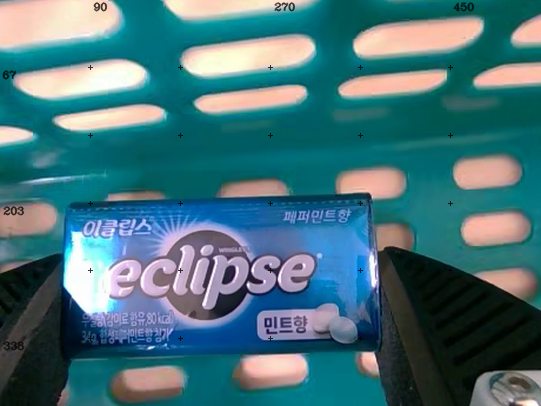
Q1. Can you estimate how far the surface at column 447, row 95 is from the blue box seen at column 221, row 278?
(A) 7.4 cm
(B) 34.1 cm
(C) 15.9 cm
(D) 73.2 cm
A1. (A)

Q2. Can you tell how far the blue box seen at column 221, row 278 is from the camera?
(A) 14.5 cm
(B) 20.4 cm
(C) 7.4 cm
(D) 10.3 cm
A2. (D)

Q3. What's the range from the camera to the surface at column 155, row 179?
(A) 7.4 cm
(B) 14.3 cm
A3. (B)

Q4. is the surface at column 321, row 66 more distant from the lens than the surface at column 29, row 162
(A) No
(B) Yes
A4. (A)

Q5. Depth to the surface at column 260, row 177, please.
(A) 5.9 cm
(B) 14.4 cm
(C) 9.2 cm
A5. (B)

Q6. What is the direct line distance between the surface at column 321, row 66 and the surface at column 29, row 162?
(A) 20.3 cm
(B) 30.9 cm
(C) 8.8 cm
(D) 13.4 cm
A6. (C)

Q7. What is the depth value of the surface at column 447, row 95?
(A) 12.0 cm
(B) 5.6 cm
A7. (A)

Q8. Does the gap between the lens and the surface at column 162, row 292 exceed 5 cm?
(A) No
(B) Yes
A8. (B)

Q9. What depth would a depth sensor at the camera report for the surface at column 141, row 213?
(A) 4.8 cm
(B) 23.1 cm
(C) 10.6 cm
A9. (C)

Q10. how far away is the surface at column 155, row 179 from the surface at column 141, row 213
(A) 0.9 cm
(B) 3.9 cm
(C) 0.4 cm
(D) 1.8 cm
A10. (B)

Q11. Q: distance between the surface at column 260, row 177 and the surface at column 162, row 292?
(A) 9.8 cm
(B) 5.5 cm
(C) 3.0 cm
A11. (B)

